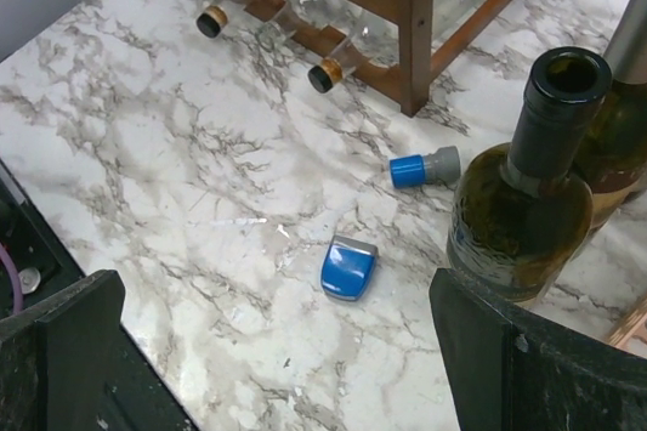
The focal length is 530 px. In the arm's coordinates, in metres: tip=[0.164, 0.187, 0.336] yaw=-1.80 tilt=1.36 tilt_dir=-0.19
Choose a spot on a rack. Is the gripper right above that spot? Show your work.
Rack: pixel (398, 1)
Spot straight below the gripper: (365, 417)
Error right in the image ≈ 0.058 m
Error up in the image ≈ 0.298 m
Image right, in the arm's axes = (cos(yaw), sin(yaw)) = (cos(-1.80), sin(-1.80)) = (-0.227, -0.974)
Image up, in the arm's axes = (-sin(yaw), cos(yaw)) = (0.974, -0.227)
Move = error right × image right + error up × image up = 0.058 × (-0.227, -0.974) + 0.298 × (0.974, -0.227) = (0.277, -0.124) m
New position = tip + move = (0.164, 0.187) + (0.277, -0.124) = (0.441, 0.063) m
Length of the move = √(0.277² + (-0.124)²) = 0.303 m
Lined up (within 0.02 m)? 0.303 ≥ 0.02, so no
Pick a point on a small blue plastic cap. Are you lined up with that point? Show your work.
Small blue plastic cap: pixel (348, 264)
Spot straight below the gripper: (365, 417)
Error right in the image ≈ -0.005 m
Error up in the image ≈ 0.126 m
Image right, in the arm's axes = (cos(yaw), sin(yaw)) = (cos(-1.80), sin(-1.80)) = (-0.227, -0.974)
Image up, in the arm's axes = (-sin(yaw), cos(yaw)) = (0.974, -0.227)
Move = error right × image right + error up × image up = -0.005 × (-0.227, -0.974) + 0.126 × (0.974, -0.227) = (0.124, -0.024) m
New position = tip + move = (0.164, 0.187) + (0.124, -0.024) = (0.288, 0.163) m
Length of the move = √(0.124² + (-0.024)²) = 0.126 m
Lined up (within 0.02 m)? 0.126 ≥ 0.02, so no
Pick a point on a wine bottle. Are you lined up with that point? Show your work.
Wine bottle: pixel (520, 220)
Spot straight below the gripper: (365, 417)
Error right in the image ≈ 0.099 m
Error up in the image ≈ 0.068 m
Image right, in the arm's axes = (cos(yaw), sin(yaw)) = (cos(-1.80), sin(-1.80)) = (-0.227, -0.974)
Image up, in the arm's axes = (-sin(yaw), cos(yaw)) = (0.974, -0.227)
Move = error right × image right + error up × image up = 0.099 × (-0.227, -0.974) + 0.068 × (0.974, -0.227) = (0.044, -0.112) m
New position = tip + move = (0.164, 0.187) + (0.044, -0.112) = (0.208, 0.075) m
Length of the move = √(0.044² + (-0.112)²) = 0.120 m
Lined up (within 0.02 m)? 0.120 ≥ 0.02, so no
